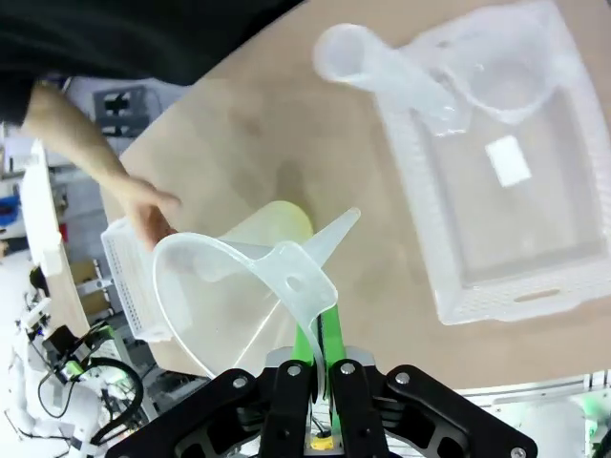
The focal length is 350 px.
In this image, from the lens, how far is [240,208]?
582 millimetres

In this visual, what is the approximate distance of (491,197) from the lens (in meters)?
0.354

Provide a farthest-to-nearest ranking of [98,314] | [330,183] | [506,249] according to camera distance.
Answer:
1. [98,314]
2. [330,183]
3. [506,249]

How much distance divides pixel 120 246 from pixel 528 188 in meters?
0.896

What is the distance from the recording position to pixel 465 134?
358mm

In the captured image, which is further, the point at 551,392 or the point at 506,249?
the point at 551,392

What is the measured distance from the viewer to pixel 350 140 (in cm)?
44.3

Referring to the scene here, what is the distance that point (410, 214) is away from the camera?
417mm

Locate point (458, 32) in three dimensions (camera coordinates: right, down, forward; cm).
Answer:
(14.9, -19.7, 27.8)

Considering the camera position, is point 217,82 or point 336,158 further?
point 217,82

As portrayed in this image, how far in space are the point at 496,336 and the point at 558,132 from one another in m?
0.253

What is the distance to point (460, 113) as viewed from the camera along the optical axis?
0.355 metres

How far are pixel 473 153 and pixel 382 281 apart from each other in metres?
0.206

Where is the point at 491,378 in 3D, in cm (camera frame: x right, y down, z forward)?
(24.3, 19.1, 38.6)

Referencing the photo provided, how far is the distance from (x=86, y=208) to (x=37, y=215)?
5.412ft

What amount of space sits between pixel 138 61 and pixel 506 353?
0.676 m

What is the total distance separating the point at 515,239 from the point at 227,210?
45.6 centimetres

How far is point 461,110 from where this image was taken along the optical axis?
353 millimetres

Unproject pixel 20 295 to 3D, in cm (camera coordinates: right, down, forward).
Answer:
(-328.8, 70.4, 295.9)

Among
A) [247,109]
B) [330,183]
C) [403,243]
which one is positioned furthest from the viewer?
[247,109]

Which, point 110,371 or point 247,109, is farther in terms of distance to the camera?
point 110,371

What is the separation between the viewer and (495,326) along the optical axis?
374mm

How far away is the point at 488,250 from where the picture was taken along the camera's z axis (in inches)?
14.45
